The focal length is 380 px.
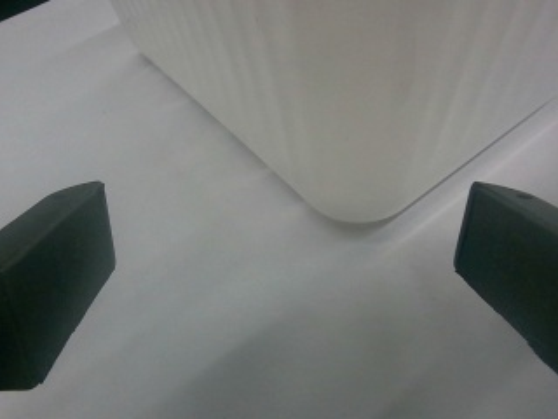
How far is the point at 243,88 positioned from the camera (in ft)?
0.429

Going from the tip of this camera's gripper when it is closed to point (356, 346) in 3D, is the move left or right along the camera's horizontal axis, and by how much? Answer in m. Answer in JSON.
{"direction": "right", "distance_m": 0.020}

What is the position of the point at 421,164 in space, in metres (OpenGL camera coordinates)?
(0.043, 0.013, -0.117)

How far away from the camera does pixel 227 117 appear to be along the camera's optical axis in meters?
0.167

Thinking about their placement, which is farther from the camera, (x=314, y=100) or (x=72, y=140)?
(x=72, y=140)

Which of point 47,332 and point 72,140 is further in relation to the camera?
point 72,140

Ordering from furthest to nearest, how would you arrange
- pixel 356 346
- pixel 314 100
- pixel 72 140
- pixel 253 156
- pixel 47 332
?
pixel 72 140, pixel 253 156, pixel 356 346, pixel 314 100, pixel 47 332

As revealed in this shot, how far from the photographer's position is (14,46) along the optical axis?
29.6cm

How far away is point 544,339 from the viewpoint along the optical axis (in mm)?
70

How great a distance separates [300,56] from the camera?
0.293 feet

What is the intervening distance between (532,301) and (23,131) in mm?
256

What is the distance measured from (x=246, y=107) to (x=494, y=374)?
0.374 ft

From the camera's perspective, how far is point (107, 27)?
294 mm

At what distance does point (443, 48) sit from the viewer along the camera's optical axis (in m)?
0.084

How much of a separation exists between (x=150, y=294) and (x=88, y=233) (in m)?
0.061

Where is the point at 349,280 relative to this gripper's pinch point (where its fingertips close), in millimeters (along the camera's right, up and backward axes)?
(21, -22, -20)

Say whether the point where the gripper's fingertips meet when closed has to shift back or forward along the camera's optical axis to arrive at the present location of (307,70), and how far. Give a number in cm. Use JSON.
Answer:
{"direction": "back", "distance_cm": 2.1}

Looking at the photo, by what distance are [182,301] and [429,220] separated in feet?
0.312

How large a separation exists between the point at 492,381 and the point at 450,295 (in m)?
0.026

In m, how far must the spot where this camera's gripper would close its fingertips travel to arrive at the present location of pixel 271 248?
0.035

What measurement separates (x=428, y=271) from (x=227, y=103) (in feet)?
0.327

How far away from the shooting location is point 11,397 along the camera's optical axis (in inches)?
4.73

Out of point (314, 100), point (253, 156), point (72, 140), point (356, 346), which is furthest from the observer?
point (72, 140)

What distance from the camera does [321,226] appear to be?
0.483 ft

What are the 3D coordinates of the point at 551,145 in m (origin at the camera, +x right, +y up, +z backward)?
(0.109, 0.025, -0.157)

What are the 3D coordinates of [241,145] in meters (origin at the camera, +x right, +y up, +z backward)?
(-0.018, 0.031, -0.183)
